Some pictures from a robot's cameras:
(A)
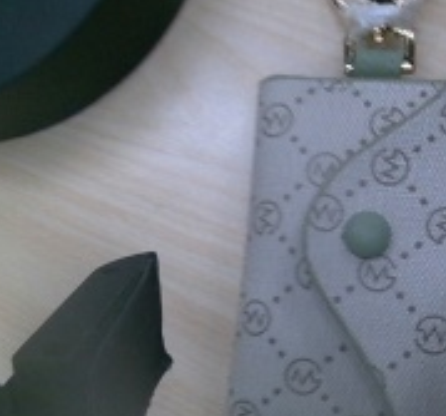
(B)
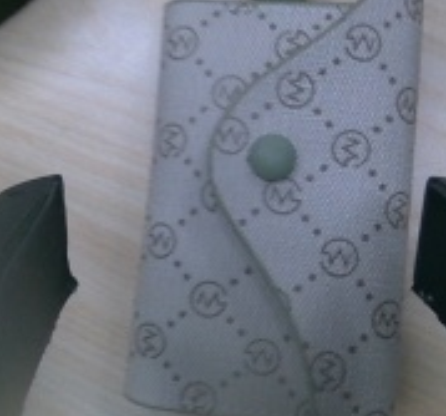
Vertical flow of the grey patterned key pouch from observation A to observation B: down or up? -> up
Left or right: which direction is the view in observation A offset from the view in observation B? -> left
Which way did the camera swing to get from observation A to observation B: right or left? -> right
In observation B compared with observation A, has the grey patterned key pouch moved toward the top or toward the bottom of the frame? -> toward the top
